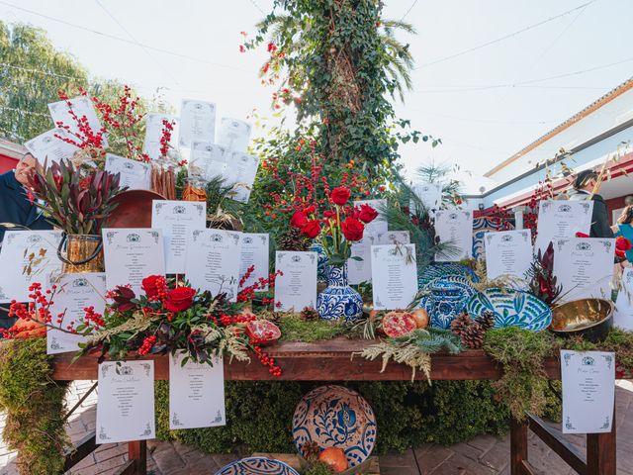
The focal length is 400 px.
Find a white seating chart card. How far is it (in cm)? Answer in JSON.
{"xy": [587, 391], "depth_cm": 90.4}
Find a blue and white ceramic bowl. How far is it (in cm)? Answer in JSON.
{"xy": [335, 423], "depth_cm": 136.0}
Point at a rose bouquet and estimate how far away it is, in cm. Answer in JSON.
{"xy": [334, 225], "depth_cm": 123.4}
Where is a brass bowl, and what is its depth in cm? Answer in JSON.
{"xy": [584, 319], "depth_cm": 105.2}
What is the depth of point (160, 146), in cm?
134.5
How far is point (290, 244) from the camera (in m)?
1.25
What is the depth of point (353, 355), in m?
0.93
